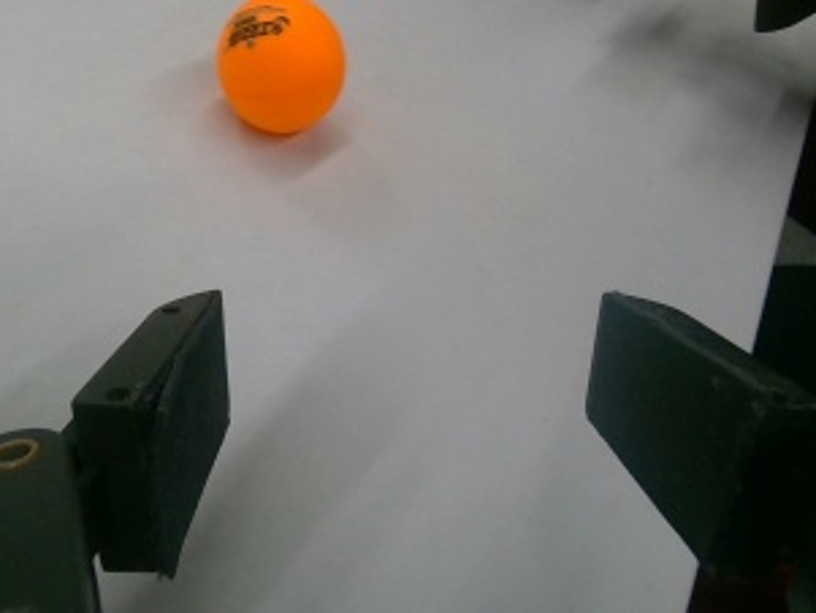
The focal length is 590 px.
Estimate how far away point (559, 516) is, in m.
0.15
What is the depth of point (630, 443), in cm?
9.2
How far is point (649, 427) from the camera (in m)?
0.09
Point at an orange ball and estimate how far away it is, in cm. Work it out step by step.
Position in the image: (280, 44)
Edges: (218, 66), (342, 66)
Apparent size = 342 - 218 = 124 px
Actual size ≈ 3.7 cm
Depth = focal length · actual size / apparent size = 590 · 3.7 / 124 = 17.6 cm
